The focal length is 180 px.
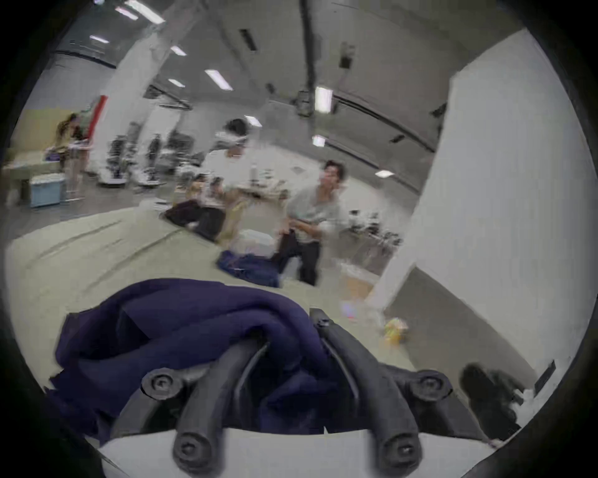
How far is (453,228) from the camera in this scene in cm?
83.1

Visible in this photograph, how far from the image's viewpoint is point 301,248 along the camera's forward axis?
1.448m

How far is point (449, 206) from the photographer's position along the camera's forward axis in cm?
91.9

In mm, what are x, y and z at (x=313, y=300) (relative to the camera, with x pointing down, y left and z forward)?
(336, -77, 942)

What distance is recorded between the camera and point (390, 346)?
2.329ft

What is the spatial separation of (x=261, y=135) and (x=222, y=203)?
27.552 feet

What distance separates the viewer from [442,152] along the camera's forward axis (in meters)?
1.110

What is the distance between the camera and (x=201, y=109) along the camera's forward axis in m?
7.175

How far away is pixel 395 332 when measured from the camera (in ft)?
2.334

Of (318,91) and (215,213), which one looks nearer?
(215,213)

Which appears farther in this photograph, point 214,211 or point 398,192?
point 398,192

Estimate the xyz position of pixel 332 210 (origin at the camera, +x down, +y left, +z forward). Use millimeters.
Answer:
(-249, -285, 1502)

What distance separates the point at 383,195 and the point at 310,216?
27.530 feet

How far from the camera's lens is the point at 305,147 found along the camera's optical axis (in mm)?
7976

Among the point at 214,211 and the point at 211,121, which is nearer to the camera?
the point at 214,211

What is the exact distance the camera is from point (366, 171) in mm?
8105

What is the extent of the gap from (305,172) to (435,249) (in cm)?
808.2

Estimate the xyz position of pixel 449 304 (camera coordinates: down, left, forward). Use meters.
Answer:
(0.298, -0.690, 0.582)

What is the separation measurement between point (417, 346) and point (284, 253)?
3.481 feet

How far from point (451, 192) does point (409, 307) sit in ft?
2.798

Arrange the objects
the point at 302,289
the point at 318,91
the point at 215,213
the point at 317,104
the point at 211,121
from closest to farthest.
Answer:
the point at 302,289 < the point at 215,213 < the point at 318,91 < the point at 317,104 < the point at 211,121

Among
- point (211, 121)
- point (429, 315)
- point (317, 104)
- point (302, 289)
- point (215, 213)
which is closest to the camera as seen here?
point (429, 315)

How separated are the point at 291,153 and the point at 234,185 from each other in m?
7.825
